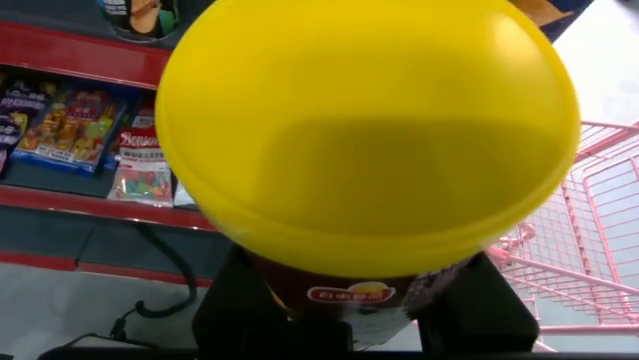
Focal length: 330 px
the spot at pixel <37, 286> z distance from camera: 96.8 cm
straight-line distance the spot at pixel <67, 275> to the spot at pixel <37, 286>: 7.8 cm
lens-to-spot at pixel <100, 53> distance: 32.1 cm
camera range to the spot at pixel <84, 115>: 70.6 cm
